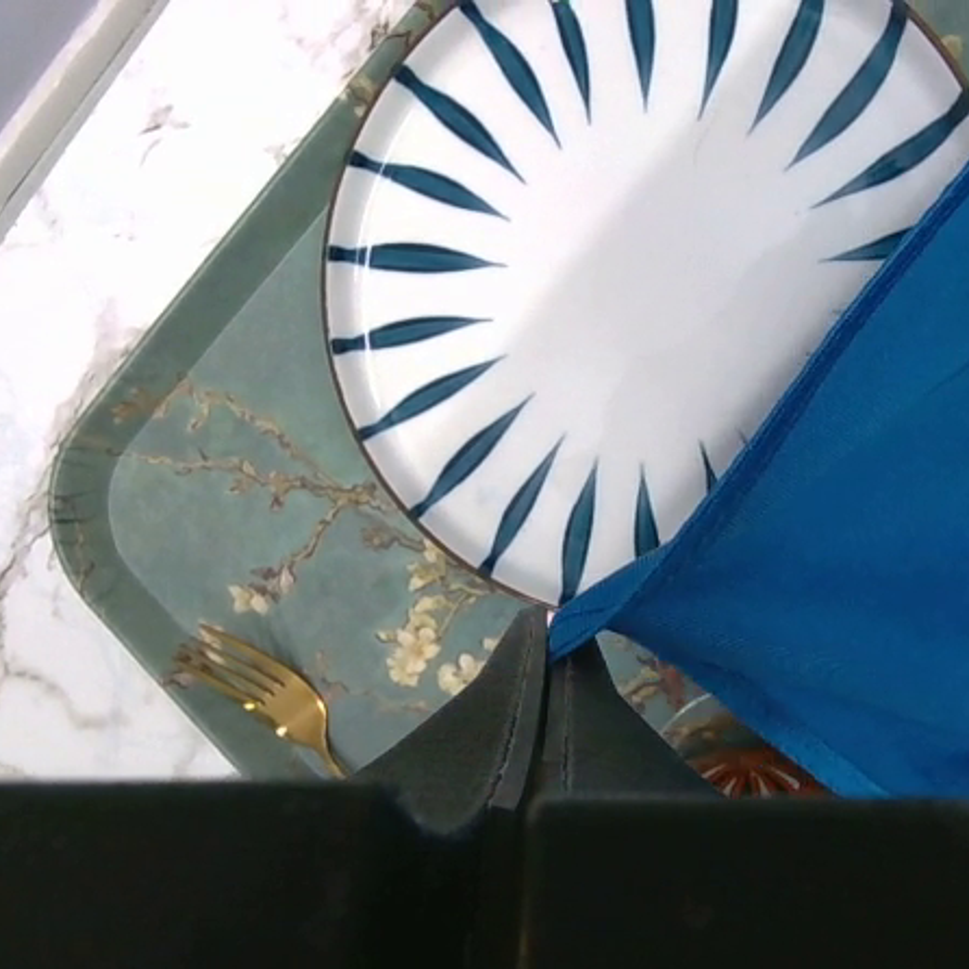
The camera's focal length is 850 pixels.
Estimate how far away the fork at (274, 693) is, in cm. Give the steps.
Physical size ≈ 2.1 cm
Edge pixels: (259, 716), (291, 669)
Size in the image = √((291 - 259)² + (716 - 669)²) = 57 px
Distance = focal length · physical size / size in the image = 850 · 2.1 / 57 = 31.3 cm
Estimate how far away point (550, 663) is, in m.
0.118
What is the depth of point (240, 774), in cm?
30.4
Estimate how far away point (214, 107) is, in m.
0.293
